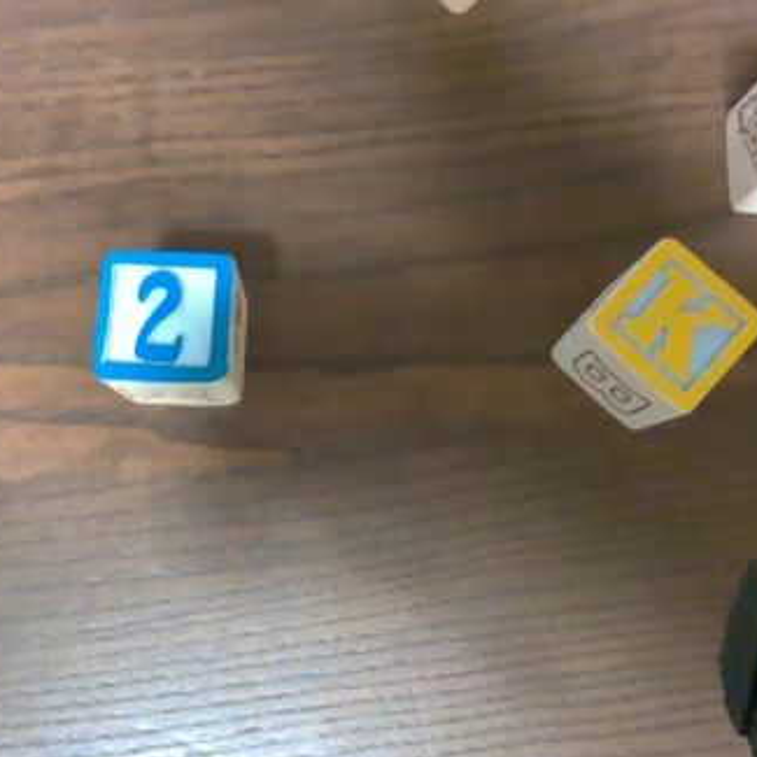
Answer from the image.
- Before the grasp: does the block near (x=667, y=329) fit within a 0.02 m grip aperture?
- no
